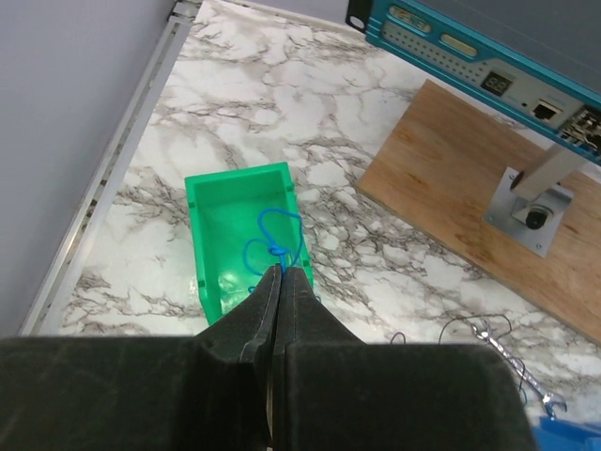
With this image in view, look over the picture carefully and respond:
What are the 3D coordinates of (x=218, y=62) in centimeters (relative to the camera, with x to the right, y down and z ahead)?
(-12.9, -25.5, 55.7)

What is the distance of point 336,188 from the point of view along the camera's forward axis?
516mm

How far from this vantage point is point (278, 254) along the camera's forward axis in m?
0.474

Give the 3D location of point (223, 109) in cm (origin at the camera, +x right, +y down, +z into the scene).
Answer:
(-11.5, -17.6, 53.5)

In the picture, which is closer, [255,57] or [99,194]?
[99,194]

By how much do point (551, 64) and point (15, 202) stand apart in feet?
1.665

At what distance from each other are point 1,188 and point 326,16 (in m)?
0.514

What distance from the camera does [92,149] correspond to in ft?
1.677

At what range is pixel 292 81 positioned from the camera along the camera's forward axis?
0.560 meters

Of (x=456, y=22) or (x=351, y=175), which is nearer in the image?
(x=456, y=22)

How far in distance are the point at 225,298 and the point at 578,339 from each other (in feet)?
1.547

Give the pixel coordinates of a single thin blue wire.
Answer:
(273, 230)

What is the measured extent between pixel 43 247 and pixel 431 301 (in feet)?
1.665

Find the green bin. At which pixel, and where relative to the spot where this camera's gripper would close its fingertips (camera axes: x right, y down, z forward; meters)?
(239, 226), offset (-0.077, -0.023, 0.336)

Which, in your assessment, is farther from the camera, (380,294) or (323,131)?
(323,131)

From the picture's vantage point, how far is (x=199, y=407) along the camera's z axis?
0.117 feet

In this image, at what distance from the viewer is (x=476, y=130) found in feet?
1.804

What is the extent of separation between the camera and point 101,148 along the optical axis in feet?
1.726

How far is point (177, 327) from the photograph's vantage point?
0.446 m
